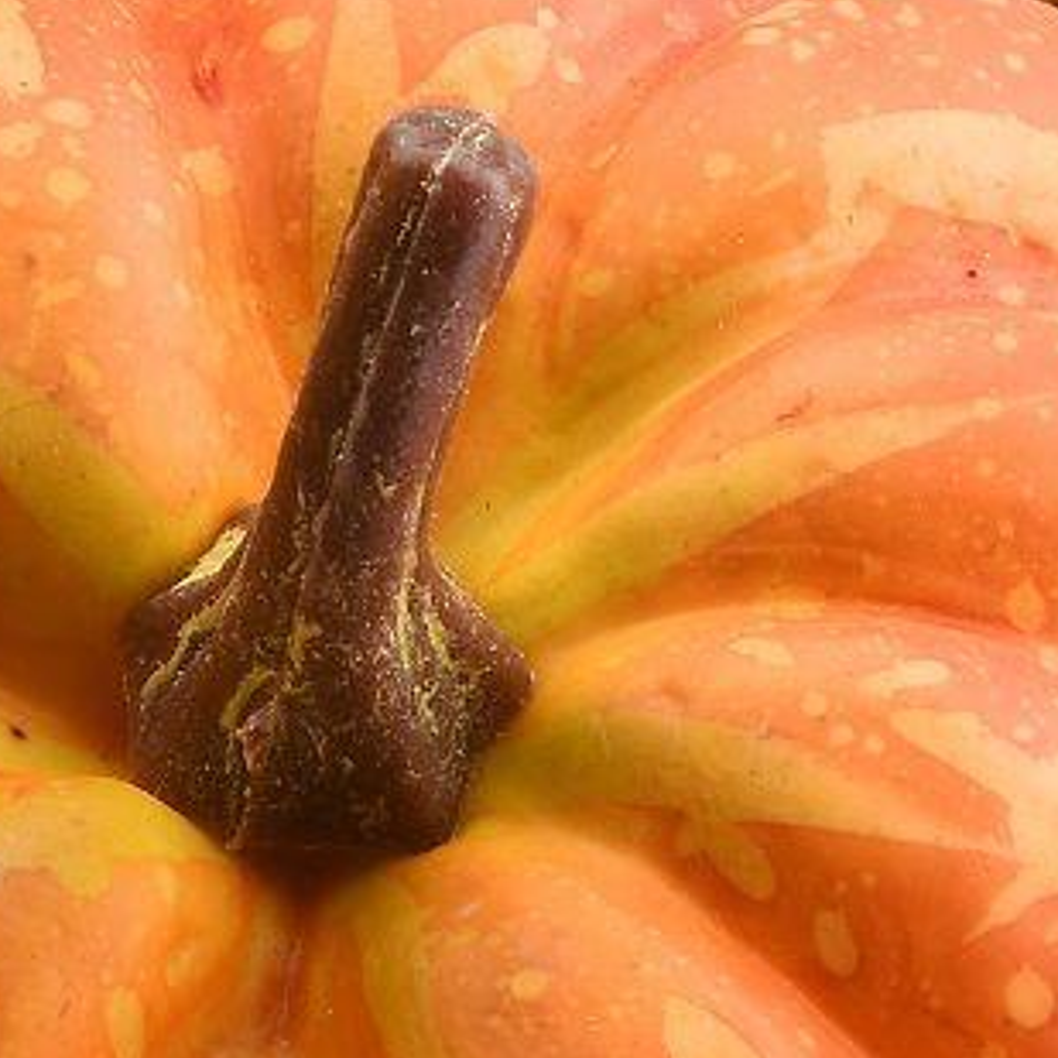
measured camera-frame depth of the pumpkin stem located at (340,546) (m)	0.18
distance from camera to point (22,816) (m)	0.18
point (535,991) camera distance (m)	0.18
